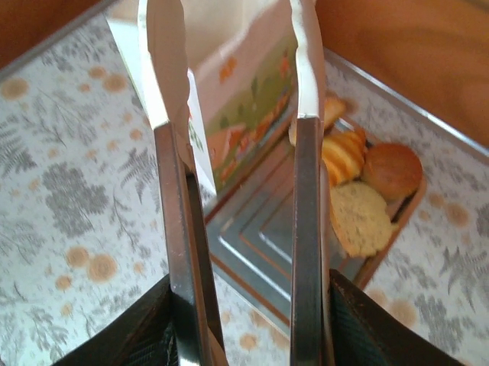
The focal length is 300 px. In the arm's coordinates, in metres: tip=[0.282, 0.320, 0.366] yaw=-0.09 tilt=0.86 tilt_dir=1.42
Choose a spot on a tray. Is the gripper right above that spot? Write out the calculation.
Tray: at (248, 220)
Where the gripper would land: (234, 303)
Gap right in the picture ≈ 0.022 m
Gap up in the picture ≈ 0.120 m
Picture right, in the arm's axes = (cos(yaw), sin(yaw)) = (cos(-0.09), sin(-0.09)) = (0.996, -0.090)
Picture up, in the arm's axes = (-sin(yaw), cos(yaw)) = (0.090, 0.996)
Move = gap right × picture right + gap up × picture up = 0.022 × (0.996, -0.090) + 0.120 × (0.090, 0.996) = (0.033, 0.118) m
Goal = tip + move = (0.282, 0.320) + (0.033, 0.118) = (0.315, 0.438) m
Length of the move = √(0.033² + 0.118²) = 0.123 m
Lined up (within 0.02 m)? 0.123 ≥ 0.02, so no
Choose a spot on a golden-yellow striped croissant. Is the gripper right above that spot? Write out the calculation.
Golden-yellow striped croissant: at (344, 149)
Where the gripper would land: (234, 303)
Gap right in the picture ≈ 0.169 m
Gap up in the picture ≈ 0.221 m
Picture right, in the arm's axes = (cos(yaw), sin(yaw)) = (cos(-0.09), sin(-0.09)) = (0.996, -0.090)
Picture up, in the arm's axes = (-sin(yaw), cos(yaw)) = (0.090, 0.996)
Move = gap right × picture right + gap up × picture up = 0.169 × (0.996, -0.090) + 0.221 × (0.090, 0.996) = (0.188, 0.205) m
Goal = tip + move = (0.282, 0.320) + (0.188, 0.205) = (0.470, 0.525) m
Length of the move = √(0.188² + 0.205²) = 0.278 m
Lined up (within 0.02 m)? 0.278 ≥ 0.02, so no
